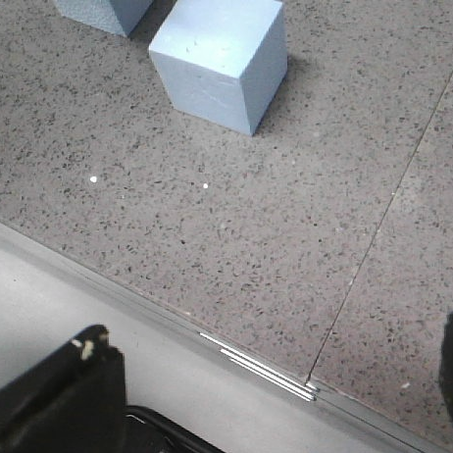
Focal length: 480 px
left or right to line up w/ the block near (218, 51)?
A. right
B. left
B.
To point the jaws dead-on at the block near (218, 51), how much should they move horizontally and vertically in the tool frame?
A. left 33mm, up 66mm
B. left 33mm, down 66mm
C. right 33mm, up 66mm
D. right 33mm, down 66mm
A.
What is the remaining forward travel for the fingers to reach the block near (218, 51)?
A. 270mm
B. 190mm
B.
